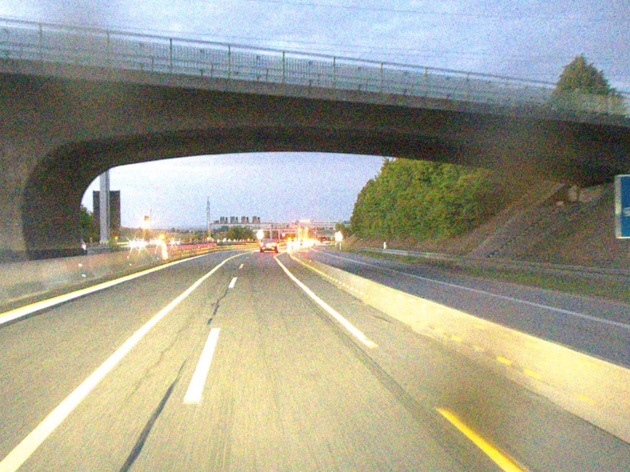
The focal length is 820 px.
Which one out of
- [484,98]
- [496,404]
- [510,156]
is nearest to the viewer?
[496,404]

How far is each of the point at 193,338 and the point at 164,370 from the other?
2.95m

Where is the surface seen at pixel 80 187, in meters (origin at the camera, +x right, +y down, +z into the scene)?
(-11.18, -2.20, 38.37)

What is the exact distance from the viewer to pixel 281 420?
6.81 metres

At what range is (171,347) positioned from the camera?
11041 mm

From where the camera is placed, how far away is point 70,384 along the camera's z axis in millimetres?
8211

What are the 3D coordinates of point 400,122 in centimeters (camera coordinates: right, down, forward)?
(407, -516, 3921)

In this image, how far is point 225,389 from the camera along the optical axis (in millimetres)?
8150

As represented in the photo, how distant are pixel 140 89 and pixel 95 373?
78.5ft

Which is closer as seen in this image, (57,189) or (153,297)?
(153,297)

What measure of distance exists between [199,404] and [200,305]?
10.4m

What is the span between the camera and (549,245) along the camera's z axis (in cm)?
4249

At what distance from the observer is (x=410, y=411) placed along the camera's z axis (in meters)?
7.36

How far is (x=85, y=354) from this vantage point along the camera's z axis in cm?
1023

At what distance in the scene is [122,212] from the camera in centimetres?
5462

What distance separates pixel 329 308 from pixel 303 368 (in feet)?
25.9

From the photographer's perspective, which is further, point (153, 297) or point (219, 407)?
point (153, 297)

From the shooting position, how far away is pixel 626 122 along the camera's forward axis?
44.4 m

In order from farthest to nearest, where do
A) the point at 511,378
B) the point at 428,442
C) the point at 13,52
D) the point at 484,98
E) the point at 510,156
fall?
the point at 510,156, the point at 484,98, the point at 13,52, the point at 511,378, the point at 428,442

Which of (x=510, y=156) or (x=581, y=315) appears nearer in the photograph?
(x=581, y=315)

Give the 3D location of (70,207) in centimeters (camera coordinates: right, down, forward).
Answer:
(-1137, -128, 3733)

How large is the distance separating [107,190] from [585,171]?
1234 inches

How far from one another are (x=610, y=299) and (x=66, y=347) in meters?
15.6
